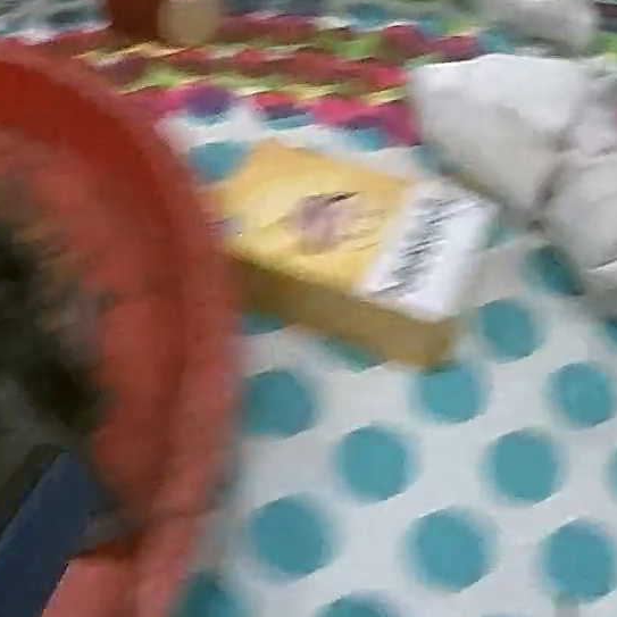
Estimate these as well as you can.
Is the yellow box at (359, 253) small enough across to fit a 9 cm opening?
Yes.

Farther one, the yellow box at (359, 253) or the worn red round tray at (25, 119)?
The worn red round tray, it's more distant.

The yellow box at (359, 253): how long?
Roughly 8.4 cm at its longest.

